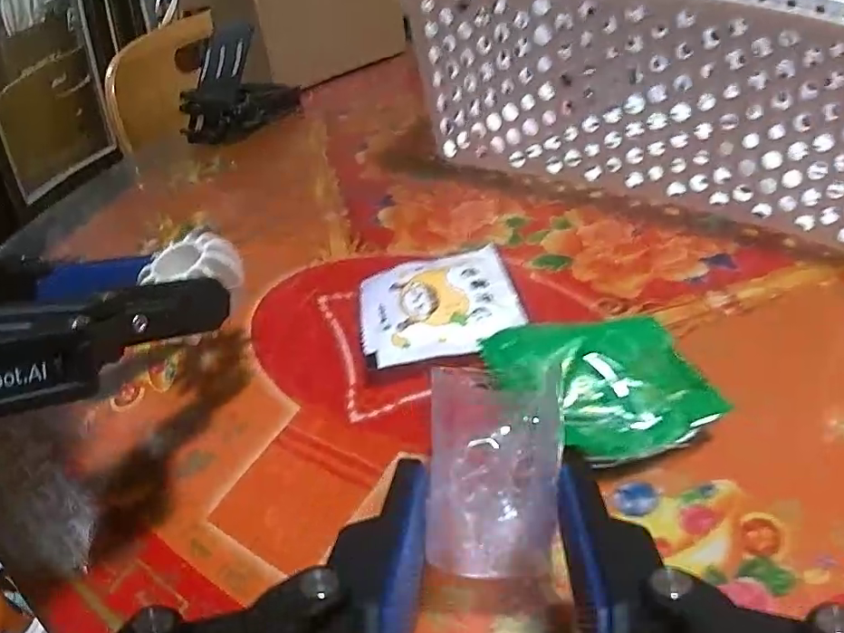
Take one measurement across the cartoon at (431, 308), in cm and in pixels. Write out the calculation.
Actual span ~ 6.5 cm
Endpoints: (360, 323), (517, 292)
Apparent span = sqrt((517 - 360)**2 + (323 - 292)**2) = 160 px
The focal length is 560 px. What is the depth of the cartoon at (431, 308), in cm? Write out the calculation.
Distance = focal length * actual span / apparent span = 560 * 6.5 / 160 = 22.8 cm
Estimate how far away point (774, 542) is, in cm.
14.5
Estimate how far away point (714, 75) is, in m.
0.21
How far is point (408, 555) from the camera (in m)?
0.09
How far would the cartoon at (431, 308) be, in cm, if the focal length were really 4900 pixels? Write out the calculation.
Distance = focal length * actual span / apparent span = 4900 * 6.5 / 160 = 199.1 cm
